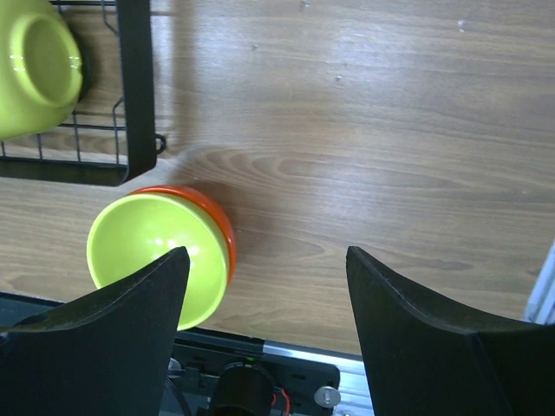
- Picture the camera frozen in place: which way must the bowl at [140, 227] move to reach the horizontal centre of the image?
- Right.
- State which way the dish rack at [137, 145] must move sideways for it to be horizontally centred in the photo.
- Right.
- When the bowl at [140, 227] is moved to the dish rack at [137, 145], is the motion up or down in the image?
- Up.
